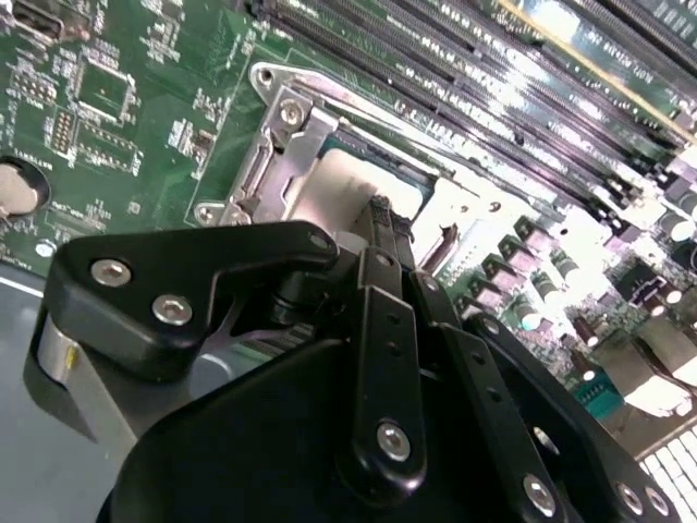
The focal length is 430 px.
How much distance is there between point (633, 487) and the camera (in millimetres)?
80

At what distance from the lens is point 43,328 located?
0.242 feet

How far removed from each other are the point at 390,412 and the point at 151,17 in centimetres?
13.4

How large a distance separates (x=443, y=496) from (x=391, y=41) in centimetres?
12.2

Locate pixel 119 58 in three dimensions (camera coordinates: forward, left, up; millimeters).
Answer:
(136, 72, 64)

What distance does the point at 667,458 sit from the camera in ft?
0.590

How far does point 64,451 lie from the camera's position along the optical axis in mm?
232

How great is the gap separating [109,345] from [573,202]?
0.158 metres

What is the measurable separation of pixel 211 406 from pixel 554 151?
0.140 metres

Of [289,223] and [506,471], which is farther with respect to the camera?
[289,223]

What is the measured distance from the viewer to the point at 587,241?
17.2 centimetres

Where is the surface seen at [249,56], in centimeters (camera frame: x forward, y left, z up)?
(13.6, 3.1, 6.4)

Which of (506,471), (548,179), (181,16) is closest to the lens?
(506,471)

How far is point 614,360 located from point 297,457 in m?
0.184

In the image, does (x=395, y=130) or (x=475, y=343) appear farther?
(x=395, y=130)

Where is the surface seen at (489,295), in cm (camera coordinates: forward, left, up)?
(17.8, -5.9, -1.5)

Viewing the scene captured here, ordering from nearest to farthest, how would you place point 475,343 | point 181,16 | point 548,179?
point 475,343 → point 181,16 → point 548,179

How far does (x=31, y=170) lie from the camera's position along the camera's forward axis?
0.504 ft

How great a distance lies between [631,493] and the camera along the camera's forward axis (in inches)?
3.10

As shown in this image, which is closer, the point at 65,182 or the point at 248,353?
the point at 65,182

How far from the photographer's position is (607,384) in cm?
20.8

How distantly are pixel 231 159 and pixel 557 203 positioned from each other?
0.400 ft

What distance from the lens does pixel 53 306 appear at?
0.069 m
